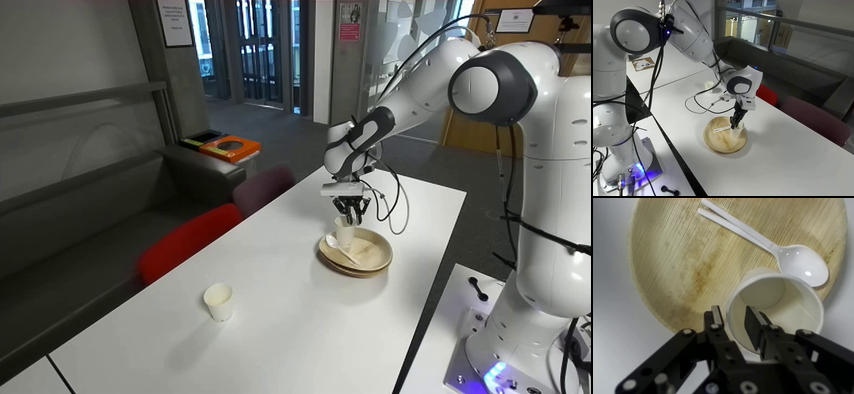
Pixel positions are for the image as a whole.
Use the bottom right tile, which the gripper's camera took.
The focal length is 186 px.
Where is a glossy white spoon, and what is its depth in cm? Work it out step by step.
Position in the image: (782, 253)
Opposite edges: (697, 210), (829, 277)
Size in the image = √((829 - 697)² + (277 - 210)²) = 148 px
Actual size ≈ 16.6 cm
Depth = focal length × actual size / size in the image = 186 × 16.6 / 148 = 20.9 cm
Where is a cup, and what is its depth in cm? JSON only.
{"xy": [793, 312], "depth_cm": 21.1}
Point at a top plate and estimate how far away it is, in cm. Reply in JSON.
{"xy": [677, 266], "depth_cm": 26.2}
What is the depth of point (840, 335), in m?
0.257
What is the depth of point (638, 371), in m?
0.086
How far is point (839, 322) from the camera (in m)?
0.253
